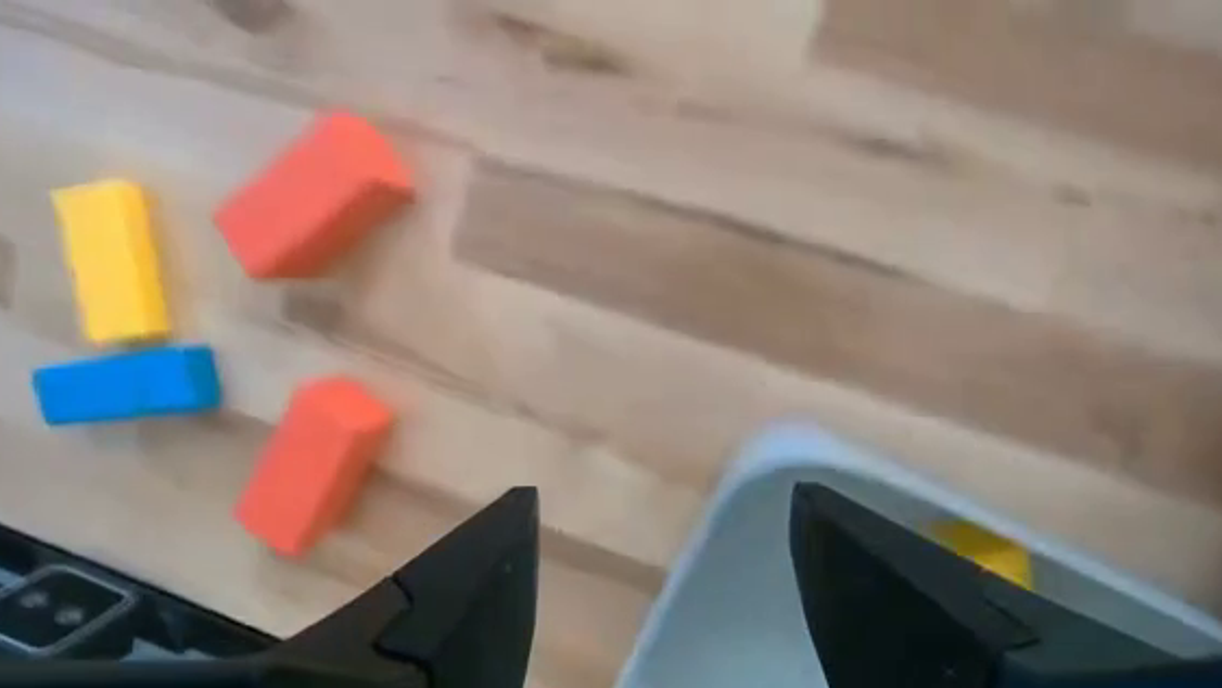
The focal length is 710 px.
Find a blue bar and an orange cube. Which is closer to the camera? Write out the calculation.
Blue bar: pixel (146, 383), depth ~ 28.1 cm
Orange cube: pixel (335, 426), depth ~ 25.5 cm
Compare the depths: 25.5 < 28.1
Answer: orange cube
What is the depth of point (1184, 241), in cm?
22.5
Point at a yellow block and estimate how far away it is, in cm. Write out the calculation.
Pixel: (103, 207)
Opposite edges: (96, 183), (129, 338)
Apparent size = sqrt((129 - 96)**2 + (338 - 183)**2) = 158 px
Real size ~ 6.0 cm
Depth = focal length * real size / apparent size = 710 * 6.0 / 158 = 27.0 cm
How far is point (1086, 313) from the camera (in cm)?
23.1
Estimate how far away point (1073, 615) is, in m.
0.07
